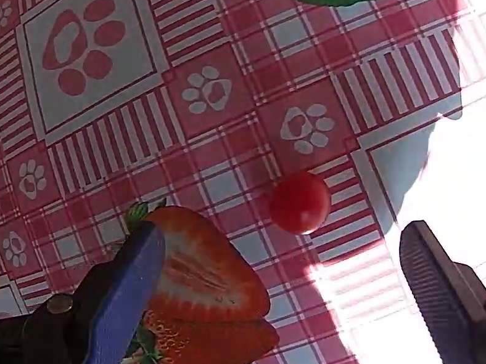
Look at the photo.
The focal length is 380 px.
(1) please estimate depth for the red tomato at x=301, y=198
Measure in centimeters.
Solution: Roughly 12.3 cm
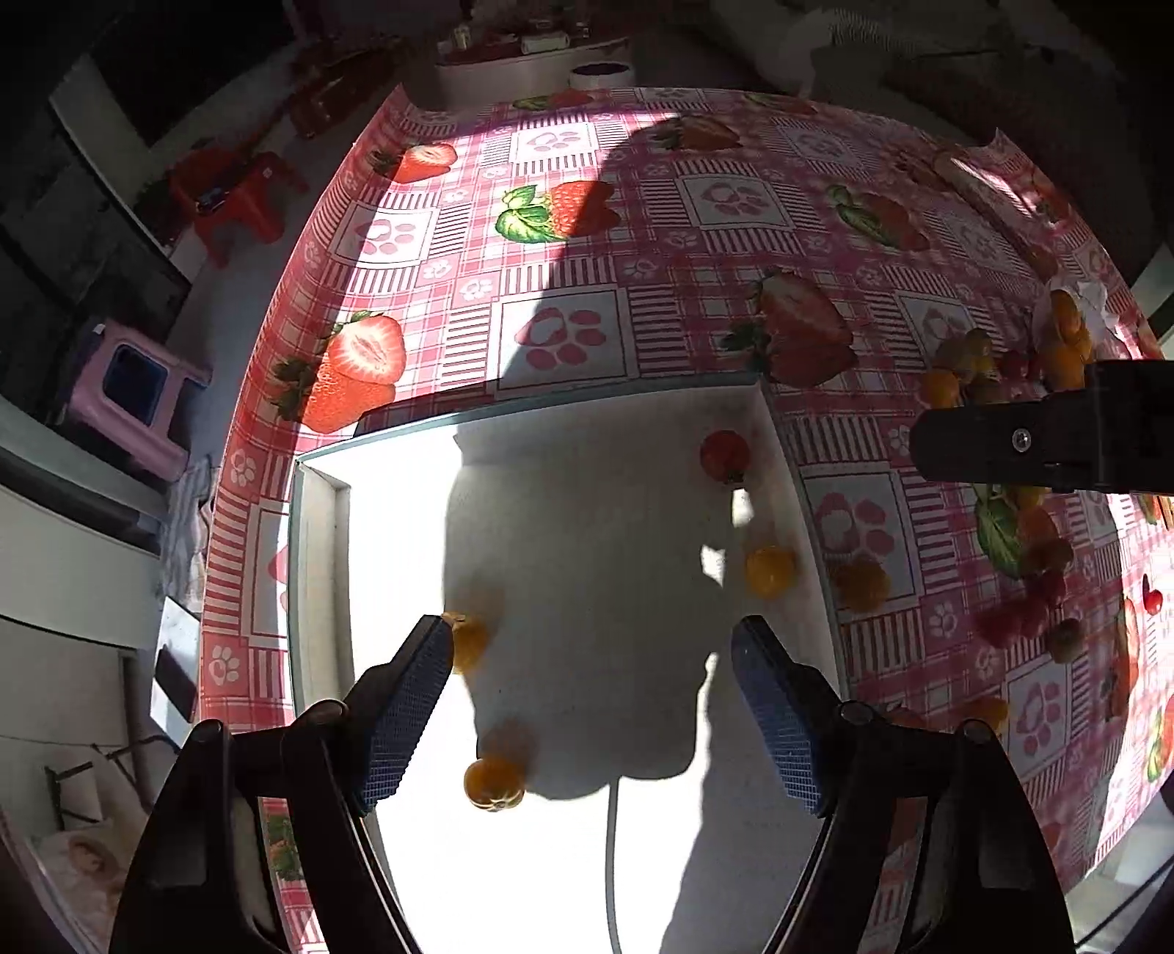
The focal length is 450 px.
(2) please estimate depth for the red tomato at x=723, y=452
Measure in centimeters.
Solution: Roughly 18.1 cm
